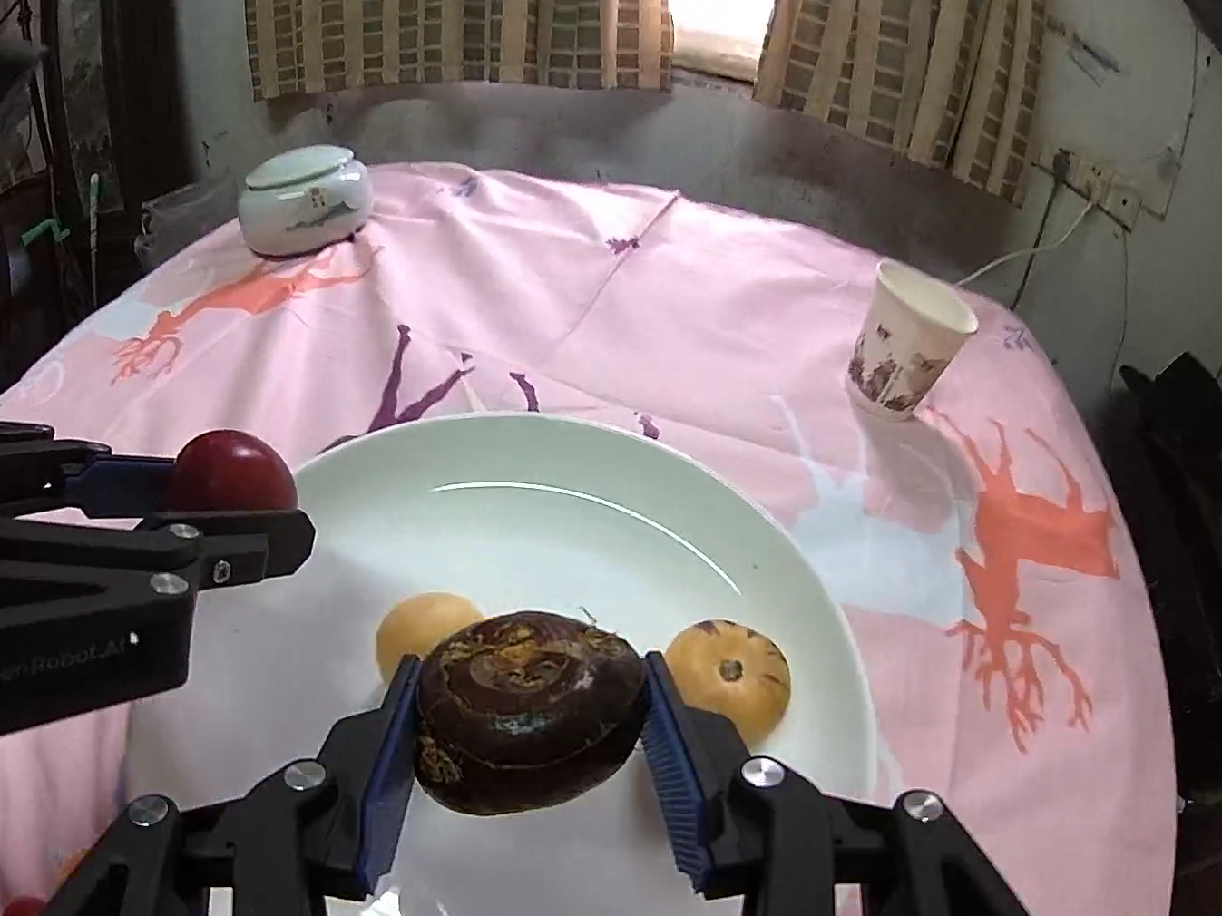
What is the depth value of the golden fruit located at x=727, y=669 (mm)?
163
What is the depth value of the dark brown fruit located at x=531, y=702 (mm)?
93
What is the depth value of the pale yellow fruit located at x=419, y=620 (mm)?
171
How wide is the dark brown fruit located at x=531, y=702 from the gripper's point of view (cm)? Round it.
4
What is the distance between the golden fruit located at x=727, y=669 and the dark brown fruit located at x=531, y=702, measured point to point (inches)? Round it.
4
